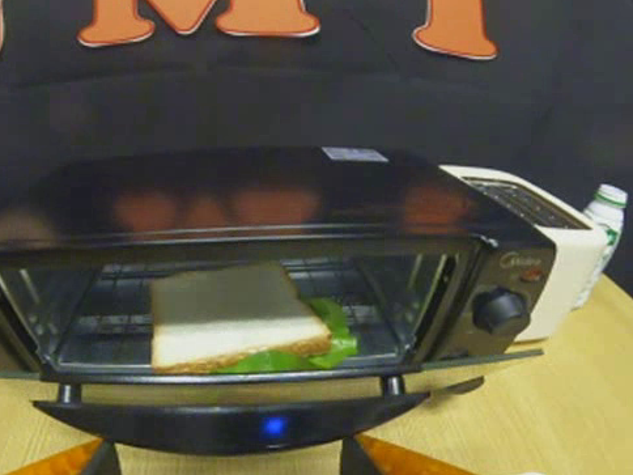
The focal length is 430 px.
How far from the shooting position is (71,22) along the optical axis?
0.526m

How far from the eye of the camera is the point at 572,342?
0.451 metres

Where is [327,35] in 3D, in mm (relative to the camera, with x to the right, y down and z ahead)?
(34, -366, 610)

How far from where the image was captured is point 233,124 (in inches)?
26.27

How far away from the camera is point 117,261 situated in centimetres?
20.6

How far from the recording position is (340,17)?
597mm

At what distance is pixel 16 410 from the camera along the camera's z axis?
27.9 cm

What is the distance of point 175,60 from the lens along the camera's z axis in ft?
1.953

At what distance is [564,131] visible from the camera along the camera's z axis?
0.753 metres

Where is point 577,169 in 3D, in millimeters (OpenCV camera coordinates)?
(577, -191, 803)

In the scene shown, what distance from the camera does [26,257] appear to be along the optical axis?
7.62 inches

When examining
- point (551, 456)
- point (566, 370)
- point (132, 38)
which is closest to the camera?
point (551, 456)

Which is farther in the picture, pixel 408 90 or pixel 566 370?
pixel 408 90

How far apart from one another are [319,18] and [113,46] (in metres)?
0.323

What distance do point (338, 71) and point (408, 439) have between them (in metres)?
0.595

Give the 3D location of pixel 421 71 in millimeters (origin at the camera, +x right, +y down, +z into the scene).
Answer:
(188, -322, 661)

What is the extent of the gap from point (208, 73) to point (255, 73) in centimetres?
7.3

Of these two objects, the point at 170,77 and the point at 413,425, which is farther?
the point at 170,77

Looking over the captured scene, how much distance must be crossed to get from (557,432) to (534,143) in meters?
0.638

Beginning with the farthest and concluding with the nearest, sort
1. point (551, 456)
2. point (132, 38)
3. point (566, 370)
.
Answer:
point (132, 38) → point (566, 370) → point (551, 456)

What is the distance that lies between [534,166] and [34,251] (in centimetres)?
86.0

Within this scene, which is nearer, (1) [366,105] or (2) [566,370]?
(2) [566,370]

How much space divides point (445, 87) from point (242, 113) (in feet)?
1.145
